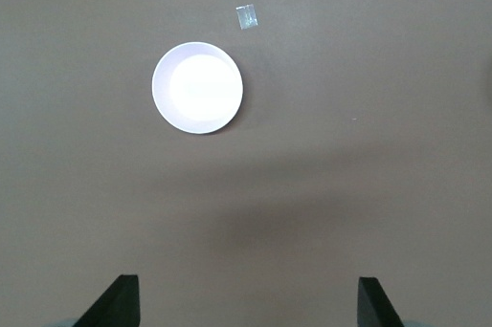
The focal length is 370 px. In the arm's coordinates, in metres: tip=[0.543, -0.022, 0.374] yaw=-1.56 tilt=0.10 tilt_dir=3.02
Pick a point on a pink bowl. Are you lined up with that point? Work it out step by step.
Pink bowl: pixel (197, 89)
Where the gripper would land: (270, 137)
Offset right in the image ≈ -0.101 m
Offset up in the image ≈ 0.072 m
Image right, in the arm's axes = (cos(yaw), sin(yaw)) = (cos(-1.56), sin(-1.56)) = (0.011, -1.000)
Image up, in the arm's axes = (-sin(yaw), cos(yaw)) = (1.000, 0.011)
Move = offset right * image right + offset up * image up = -0.101 * (0.011, -1.000) + 0.072 * (1.000, 0.011) = (0.071, 0.102) m
New position = tip + move = (0.543, -0.022) + (0.071, 0.102) = (0.614, 0.080) m
Length of the move = sqrt(0.071^2 + 0.102^2) = 0.124 m
Lined up (within 0.02 m)? 0.124 >= 0.02, so no
